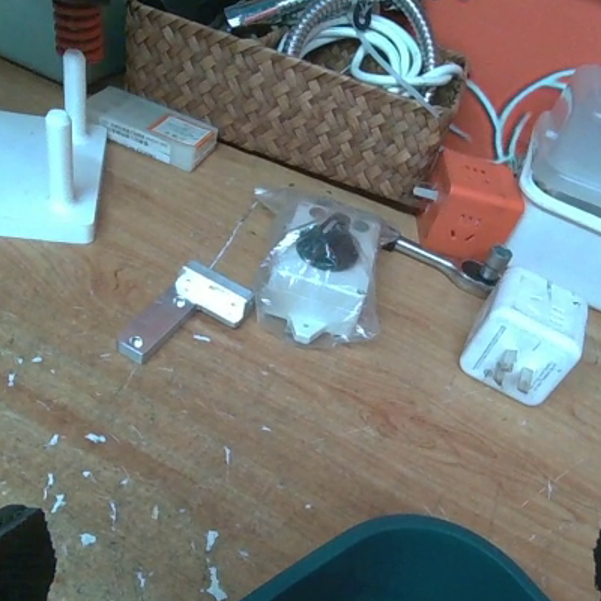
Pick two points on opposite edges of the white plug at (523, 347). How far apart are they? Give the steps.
Physical span ~ 7.4 cm
Endpoints: (500, 391), (557, 285)
Apparent span = sqrt((557 - 500)**2 + (391 - 285)**2) = 120 px
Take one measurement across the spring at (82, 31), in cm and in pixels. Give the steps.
Physical span ~ 2.8 cm
Endpoints: (56, 33), (103, 30)
Apparent span = sqrt((103 - 56)**2 + (33 - 30)**2) = 47 px
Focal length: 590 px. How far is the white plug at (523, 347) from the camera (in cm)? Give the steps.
Distance from the camera = focal length * physical span / apparent span = 590 * 7.4 / 120 = 36.4 cm
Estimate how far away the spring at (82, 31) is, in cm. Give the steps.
Distance from the camera = focal length * physical span / apparent span = 590 * 2.8 / 47 = 35.1 cm
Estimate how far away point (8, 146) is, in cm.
38.5
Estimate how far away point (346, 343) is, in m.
0.36
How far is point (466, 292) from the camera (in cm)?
43.3
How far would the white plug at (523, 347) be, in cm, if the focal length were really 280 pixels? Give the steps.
Distance from the camera = focal length * physical span / apparent span = 280 * 7.4 / 120 = 17.3 cm
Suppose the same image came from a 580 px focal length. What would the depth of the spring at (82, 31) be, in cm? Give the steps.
Distance from the camera = focal length * physical span / apparent span = 580 * 2.8 / 47 = 34.6 cm
